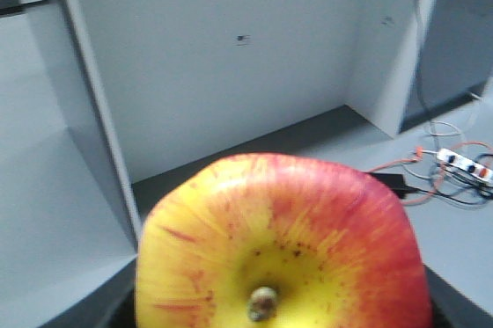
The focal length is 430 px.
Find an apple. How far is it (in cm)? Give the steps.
Position in the image: (280, 288)
Endpoints: (136, 276), (424, 276)
Size in the image = 424 - 136 = 288 px
Physical size ≈ 6.1 cm
Depth = focal length · physical size / size in the image = 430 · 6.1 / 288 = 9.1 cm
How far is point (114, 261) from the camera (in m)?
1.343
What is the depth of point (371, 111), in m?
1.948
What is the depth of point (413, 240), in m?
0.096
